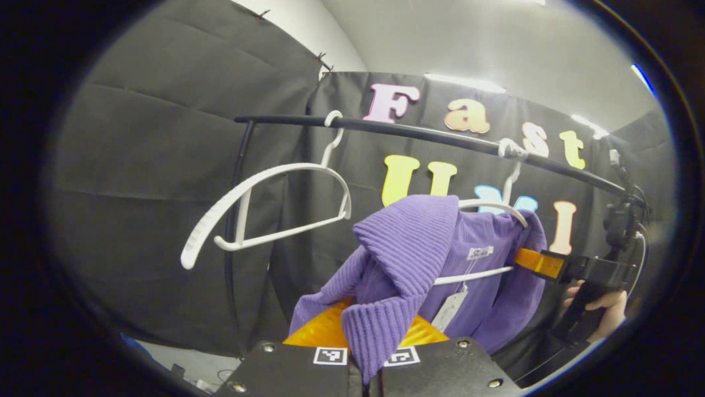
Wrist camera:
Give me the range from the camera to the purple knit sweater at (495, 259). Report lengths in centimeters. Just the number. 21.9
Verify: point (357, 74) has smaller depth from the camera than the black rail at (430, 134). No
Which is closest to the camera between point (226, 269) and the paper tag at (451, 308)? paper tag at (451, 308)
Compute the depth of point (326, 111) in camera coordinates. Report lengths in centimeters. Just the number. 106.4
